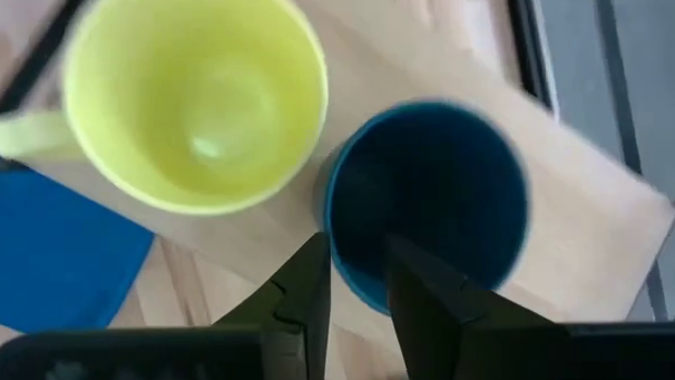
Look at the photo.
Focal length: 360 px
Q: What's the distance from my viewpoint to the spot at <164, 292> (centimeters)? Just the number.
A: 34
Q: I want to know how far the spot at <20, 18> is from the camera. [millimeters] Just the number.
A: 310
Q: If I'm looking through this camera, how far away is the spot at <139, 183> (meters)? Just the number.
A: 0.12
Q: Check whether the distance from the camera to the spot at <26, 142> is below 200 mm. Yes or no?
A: yes
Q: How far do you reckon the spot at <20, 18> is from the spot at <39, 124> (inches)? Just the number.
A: 11
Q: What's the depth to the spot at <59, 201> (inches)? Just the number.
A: 12
